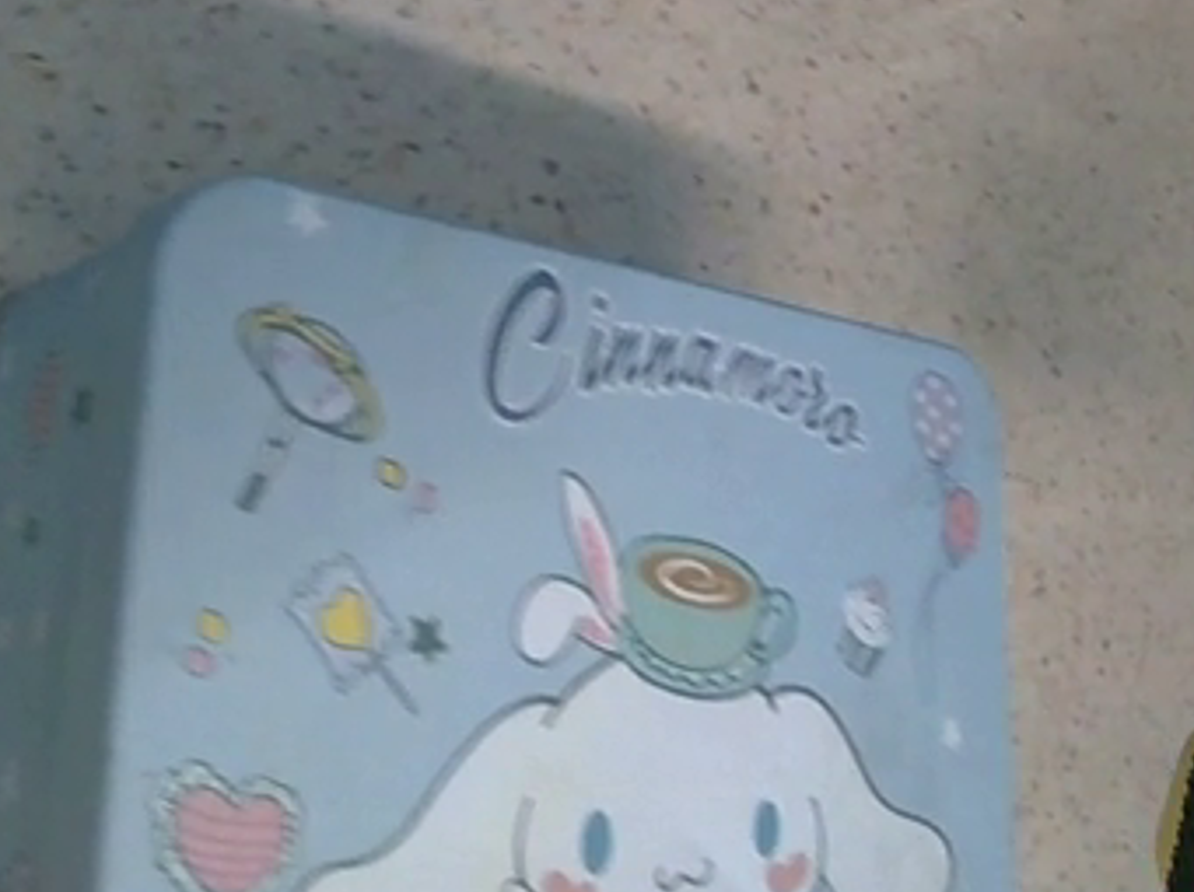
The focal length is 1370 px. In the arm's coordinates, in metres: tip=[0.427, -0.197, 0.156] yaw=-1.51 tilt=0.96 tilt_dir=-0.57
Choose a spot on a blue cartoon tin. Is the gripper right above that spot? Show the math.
Blue cartoon tin: at (474, 697)
Going straight down, the gripper lands at: (58, 732)
Error right in the image ≈ 0.054 m
Error up in the image ≈ 0.003 m
Image right, in the arm's axes = (cos(yaw), sin(yaw)) = (cos(-1.51), sin(-1.51)) = (0.061, -0.998)
Image up, in the arm's axes = (-sin(yaw), cos(yaw)) = (0.998, 0.061)
Move = error right × image right + error up × image up = 0.054 × (0.061, -0.998) + 0.003 × (0.998, 0.061) = (0.006, -0.054) m
New position = tip + move = (0.427, -0.197) + (0.006, -0.054) = (0.433, -0.251) m
Length of the move = √(0.006² + (-0.054)²) = 0.054 m
Lined up (within 0.02 m)? 0.054 ≥ 0.02, so no
